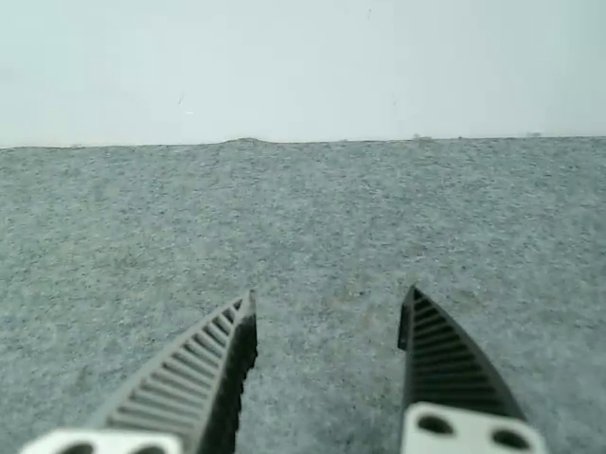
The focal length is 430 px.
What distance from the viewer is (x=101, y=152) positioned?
0.47 metres

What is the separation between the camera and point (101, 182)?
1.374 ft

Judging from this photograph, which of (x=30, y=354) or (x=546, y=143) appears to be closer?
(x=30, y=354)

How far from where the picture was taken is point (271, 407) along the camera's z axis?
0.767 feet

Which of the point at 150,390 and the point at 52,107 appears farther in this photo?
the point at 52,107

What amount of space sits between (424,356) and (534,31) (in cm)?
40.3

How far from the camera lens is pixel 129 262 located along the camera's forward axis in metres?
0.33

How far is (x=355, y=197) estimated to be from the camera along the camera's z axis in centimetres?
38.2

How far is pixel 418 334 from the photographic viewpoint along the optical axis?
102 millimetres

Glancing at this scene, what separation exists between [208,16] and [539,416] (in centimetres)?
39.8

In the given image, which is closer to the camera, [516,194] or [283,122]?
[516,194]

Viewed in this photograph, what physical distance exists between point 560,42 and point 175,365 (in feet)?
1.47

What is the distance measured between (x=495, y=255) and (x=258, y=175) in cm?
22.3

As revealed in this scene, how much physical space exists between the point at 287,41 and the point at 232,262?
222 mm

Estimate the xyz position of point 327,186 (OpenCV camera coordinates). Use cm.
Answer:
(2.4, -3.9, 39.6)

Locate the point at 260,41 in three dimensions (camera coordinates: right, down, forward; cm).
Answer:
(-3.8, -17.7, 40.5)

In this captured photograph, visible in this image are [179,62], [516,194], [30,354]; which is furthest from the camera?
[179,62]

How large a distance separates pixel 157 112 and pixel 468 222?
1.080ft

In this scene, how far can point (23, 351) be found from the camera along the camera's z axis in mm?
269

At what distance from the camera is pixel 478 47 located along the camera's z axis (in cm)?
40.0

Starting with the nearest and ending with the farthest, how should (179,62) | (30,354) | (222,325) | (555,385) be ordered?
1. (222,325)
2. (555,385)
3. (30,354)
4. (179,62)

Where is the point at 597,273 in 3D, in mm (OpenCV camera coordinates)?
(206, 32, 298)

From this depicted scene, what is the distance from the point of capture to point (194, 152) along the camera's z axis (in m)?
0.46
